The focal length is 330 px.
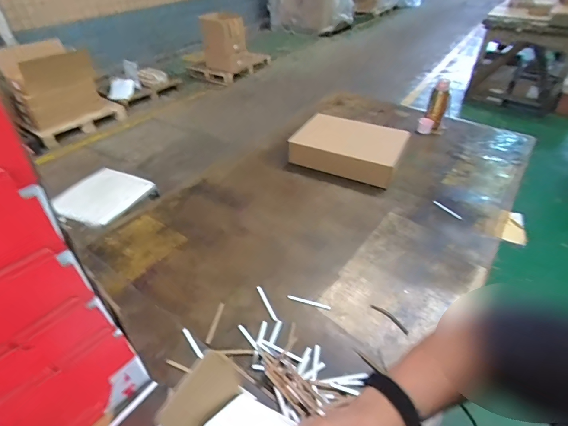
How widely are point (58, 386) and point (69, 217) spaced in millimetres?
1035

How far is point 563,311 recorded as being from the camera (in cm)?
166.7

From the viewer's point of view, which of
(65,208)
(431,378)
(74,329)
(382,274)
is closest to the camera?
(431,378)

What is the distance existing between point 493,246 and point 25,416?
0.98 m

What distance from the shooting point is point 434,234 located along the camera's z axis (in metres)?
0.88

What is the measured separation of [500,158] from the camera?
1154 mm

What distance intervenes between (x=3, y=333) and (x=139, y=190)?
1081 mm

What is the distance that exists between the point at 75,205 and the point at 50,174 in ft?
4.13

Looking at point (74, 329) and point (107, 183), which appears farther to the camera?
point (107, 183)

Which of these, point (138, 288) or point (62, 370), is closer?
point (62, 370)

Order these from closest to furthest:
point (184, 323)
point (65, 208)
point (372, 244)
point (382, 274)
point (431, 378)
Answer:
point (431, 378) < point (184, 323) < point (382, 274) < point (372, 244) < point (65, 208)

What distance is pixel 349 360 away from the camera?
630mm

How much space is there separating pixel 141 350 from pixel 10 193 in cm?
46.4

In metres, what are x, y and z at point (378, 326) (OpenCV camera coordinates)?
(0.196, 0.236, 0.687)

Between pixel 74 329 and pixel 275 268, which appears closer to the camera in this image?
pixel 74 329

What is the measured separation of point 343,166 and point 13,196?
2.854 ft

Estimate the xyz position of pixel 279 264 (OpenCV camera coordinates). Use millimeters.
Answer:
(-12, 127, 820)

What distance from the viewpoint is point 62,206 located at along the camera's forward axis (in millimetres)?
1316

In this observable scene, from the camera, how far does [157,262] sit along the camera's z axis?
0.81 m

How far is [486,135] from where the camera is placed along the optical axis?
1263 millimetres

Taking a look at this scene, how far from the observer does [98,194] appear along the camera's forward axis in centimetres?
135.5

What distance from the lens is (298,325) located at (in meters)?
0.69

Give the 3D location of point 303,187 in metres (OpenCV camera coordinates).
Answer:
(0.058, -0.076, 1.003)
